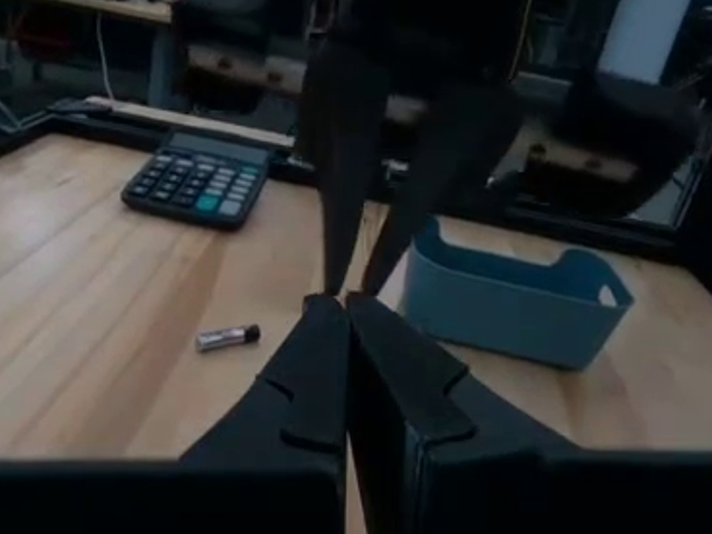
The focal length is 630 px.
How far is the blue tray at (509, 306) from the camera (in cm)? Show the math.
Physical span ≈ 14.3 cm
Opposite edges: (406, 275), (621, 319)
Span in the image = √((621 - 406)² + (319 - 275)²) = 219 px
Distance from the camera = focal length × physical span / span in the image = 630 × 14.3 / 219 = 41.1 cm
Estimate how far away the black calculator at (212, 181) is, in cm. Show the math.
Physical span ≈ 11.6 cm
Opposite edges: (144, 167), (257, 191)
Span in the image = √((257 - 144)² + (191 - 167)²) = 116 px
Distance from the camera = focal length × physical span / span in the image = 630 × 11.6 / 116 = 63.0 cm
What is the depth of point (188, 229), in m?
0.56
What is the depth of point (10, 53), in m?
3.43
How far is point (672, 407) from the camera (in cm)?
42.4
